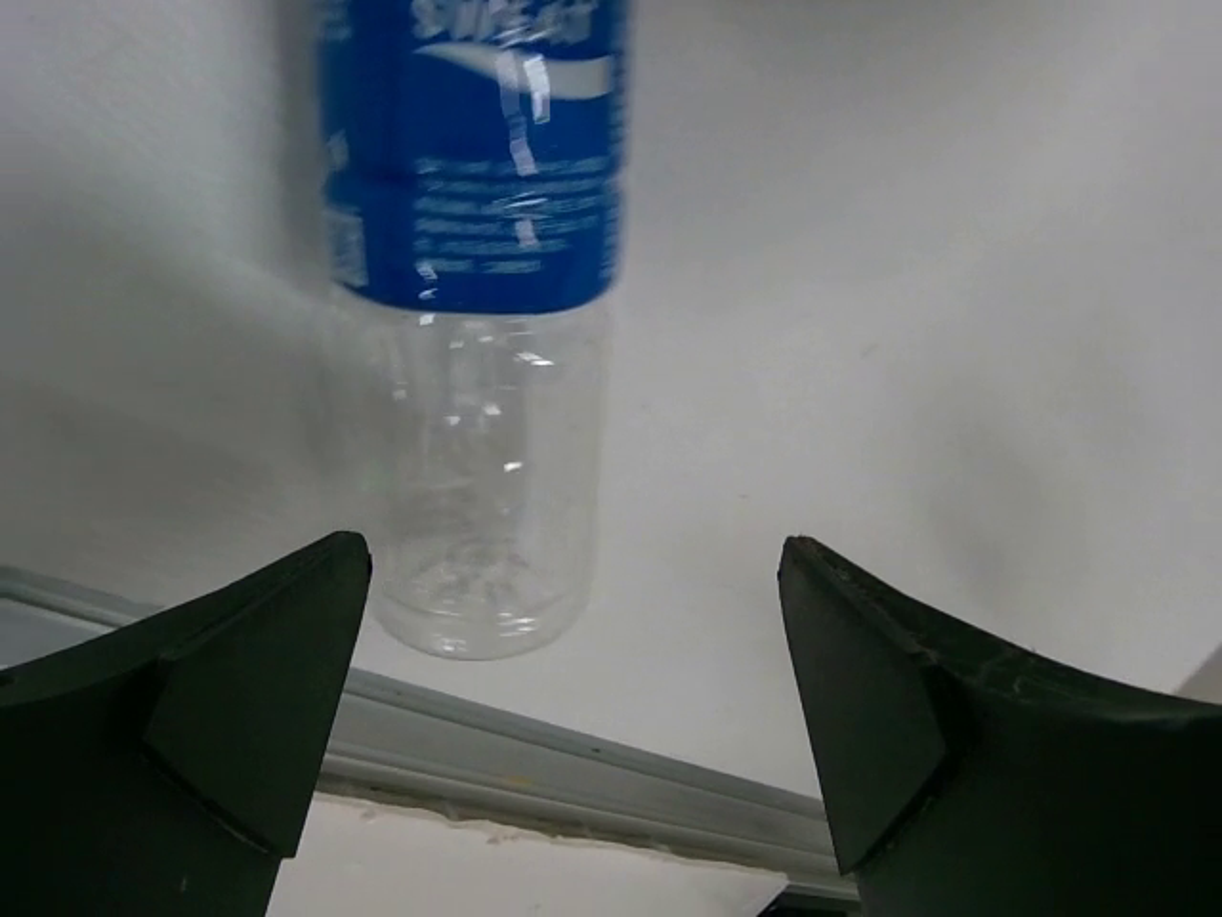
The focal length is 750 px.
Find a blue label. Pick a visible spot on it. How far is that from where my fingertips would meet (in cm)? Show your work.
Where the fingertips would meet: at (569, 550), depth ~ 14.9 cm
Blue label: at (472, 113), depth ~ 13.3 cm
Forward = object depth - fingertip depth = 13.3 - 14.9 = -1.6 cm
Right of the fingertips ~ -1.7 cm
Down from the fingertips ~ -8.0 cm
Straight-line distance = sqrt(forward**2 + right**2 + down**2) = sqrt((-1.6)**2 + (-1.7)**2 + (-8.0)**2) = 8.3 cm
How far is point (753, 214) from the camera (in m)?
0.237
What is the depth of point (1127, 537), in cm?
47.3
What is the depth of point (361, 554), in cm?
14.6
